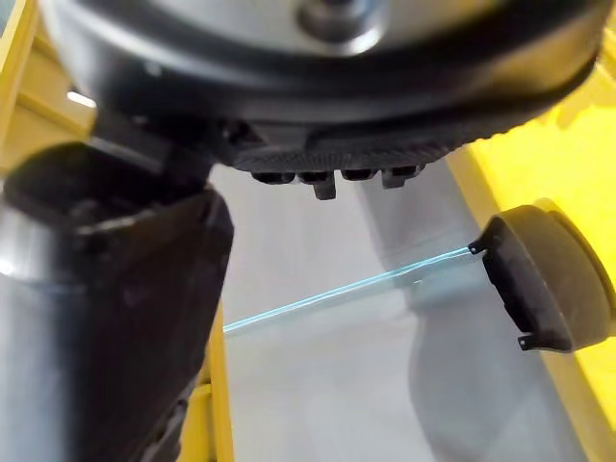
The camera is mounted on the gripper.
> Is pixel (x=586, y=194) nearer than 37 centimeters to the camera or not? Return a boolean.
True
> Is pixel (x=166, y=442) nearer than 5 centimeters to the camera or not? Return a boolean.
False
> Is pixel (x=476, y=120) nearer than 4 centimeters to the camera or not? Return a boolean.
False
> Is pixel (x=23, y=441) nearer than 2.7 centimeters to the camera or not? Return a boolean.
False
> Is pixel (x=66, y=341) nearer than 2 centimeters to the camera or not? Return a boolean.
False
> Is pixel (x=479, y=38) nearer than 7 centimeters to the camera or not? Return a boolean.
True
